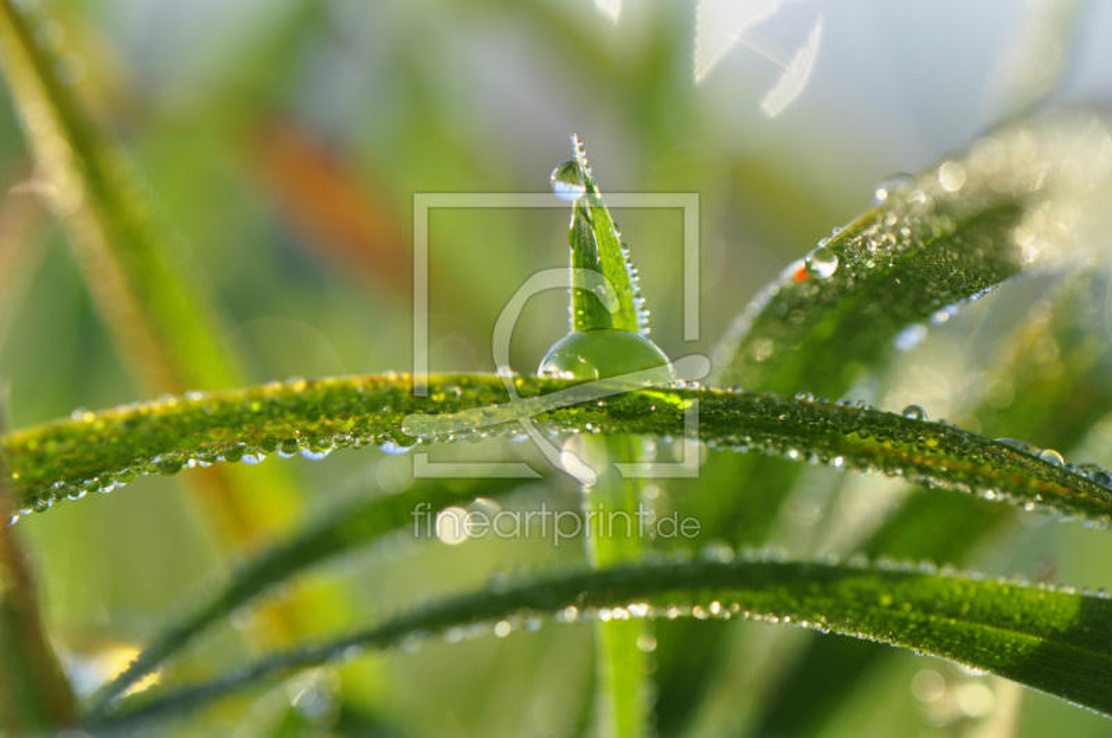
<question>What's the range from the camera to the tiny water bead at x=605, y=357?</question>
<answer>4.9 centimetres.</answer>
<question>Estimate depth: the curved grass blade at x=296, y=562.</question>
<answer>6.3 centimetres.</answer>
<question>If I'm looking through this camera, how far away is the spot at pixel x=109, y=470?</question>
<answer>4.5 centimetres.</answer>
